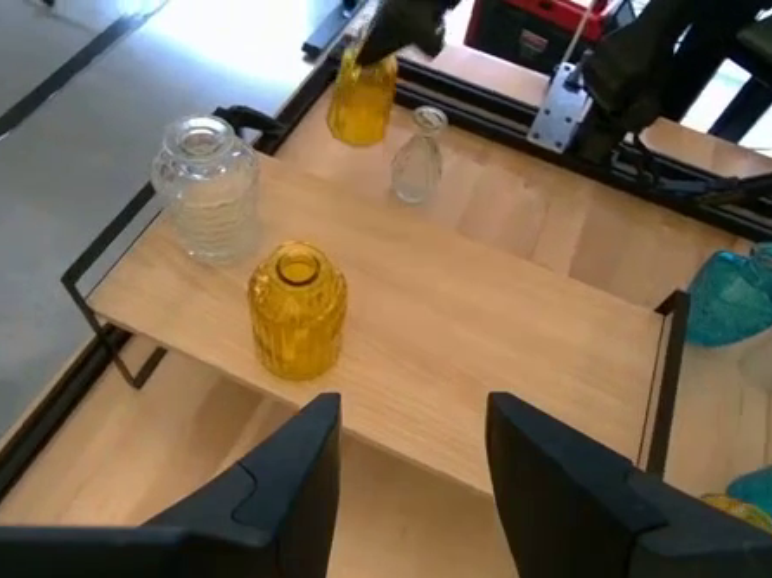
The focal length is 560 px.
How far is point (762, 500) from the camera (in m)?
0.487
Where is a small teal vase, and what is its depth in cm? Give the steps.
Pixel: (738, 288)
Edge pixels: (735, 253), (750, 335)
Apparent size = √((750 − 735)² + (335 − 253)²) = 83 px
True size ≈ 8.4 cm
Depth = focal length × true size / apparent size = 560 × 8.4 / 83 = 56.7 cm
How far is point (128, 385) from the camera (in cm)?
53.0
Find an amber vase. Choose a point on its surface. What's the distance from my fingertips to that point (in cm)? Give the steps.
Where the fingertips would meet: pixel (411, 416), depth ≈ 11.0 cm
Amber vase: pixel (298, 286), depth ≈ 32.3 cm
Forward = object depth − fingertip depth = 32.3 − 11.0 = 21.3 cm
Right of the fingertips ≈ -4.5 cm
Down from the fingertips ≈ -3.7 cm
Total distance = √(forward² + right² + down²) = √(21.3² + (-4.5)² + (-3.7)²) = 22.1 cm
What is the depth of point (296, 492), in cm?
6.5
